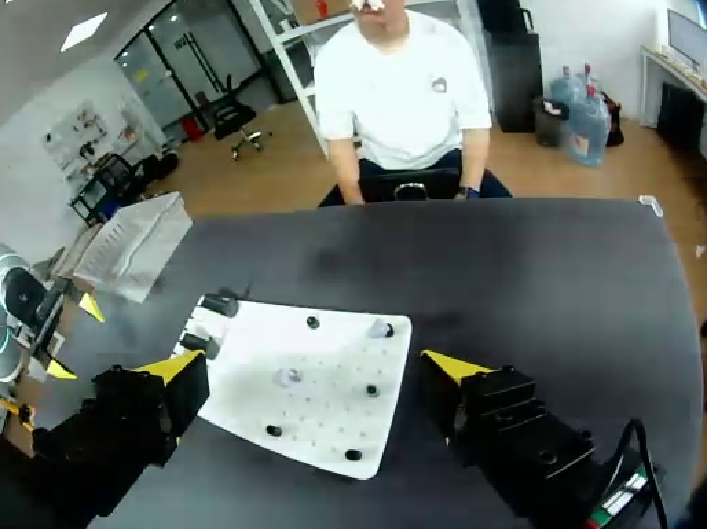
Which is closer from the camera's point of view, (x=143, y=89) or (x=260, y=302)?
(x=260, y=302)

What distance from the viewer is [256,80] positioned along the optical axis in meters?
3.208

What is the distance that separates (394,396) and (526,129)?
2.104 metres

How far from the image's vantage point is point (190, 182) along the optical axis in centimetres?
274.1

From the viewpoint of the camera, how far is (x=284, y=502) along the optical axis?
7.62 inches

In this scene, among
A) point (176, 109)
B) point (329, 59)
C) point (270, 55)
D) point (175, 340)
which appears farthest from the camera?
point (176, 109)

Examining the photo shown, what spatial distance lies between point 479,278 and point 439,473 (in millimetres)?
195

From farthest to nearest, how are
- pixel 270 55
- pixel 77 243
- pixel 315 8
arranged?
pixel 270 55 > pixel 77 243 > pixel 315 8

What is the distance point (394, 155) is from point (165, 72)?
4.224m

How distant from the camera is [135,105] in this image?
3028 millimetres

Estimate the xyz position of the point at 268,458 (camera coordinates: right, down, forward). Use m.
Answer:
(-0.075, 0.188, 0.226)

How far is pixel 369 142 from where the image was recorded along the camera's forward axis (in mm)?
866

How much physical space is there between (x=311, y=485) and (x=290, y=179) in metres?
2.059

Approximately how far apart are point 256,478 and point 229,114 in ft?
9.582

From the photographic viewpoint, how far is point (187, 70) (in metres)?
2.966

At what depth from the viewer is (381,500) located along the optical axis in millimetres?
181

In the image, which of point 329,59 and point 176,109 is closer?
point 329,59

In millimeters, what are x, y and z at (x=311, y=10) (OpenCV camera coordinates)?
(-182, -1389, 1124)

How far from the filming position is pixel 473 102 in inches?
26.10

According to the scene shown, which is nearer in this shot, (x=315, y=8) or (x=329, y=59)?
(x=329, y=59)

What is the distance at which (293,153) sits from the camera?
232.0cm

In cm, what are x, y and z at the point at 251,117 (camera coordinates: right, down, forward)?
(-97.2, -144.3, 245.8)

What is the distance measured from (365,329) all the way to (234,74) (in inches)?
166.97
